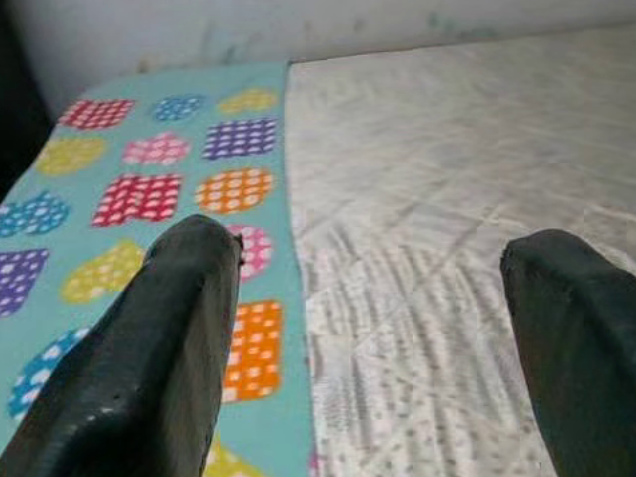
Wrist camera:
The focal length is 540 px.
From the camera's point of view, is pixel [523, 350] more than 20 centimetres away?
No.
From the camera's point of view, is pixel [500, 425] more than 40 centimetres away?
Yes.
From the camera's point of view, is pixel [249, 67] more than 200 centimetres away?
No.
From the camera's point of view, is pixel [124, 134] more than 200 centimetres away?
No.
From the camera's point of view, is pixel [489, 83] more than 60 centimetres away?
Yes.
From the camera's point of view, is pixel [505, 173] more than 100 centimetres away?
No.
Between pixel [392, 370] and pixel [523, 350], what's the distance? I need it in centimeters.
About 47.9 centimetres.
Estimate the camera's range to pixel [392, 370]. I need it in centimeters.
Around 56.2 centimetres.
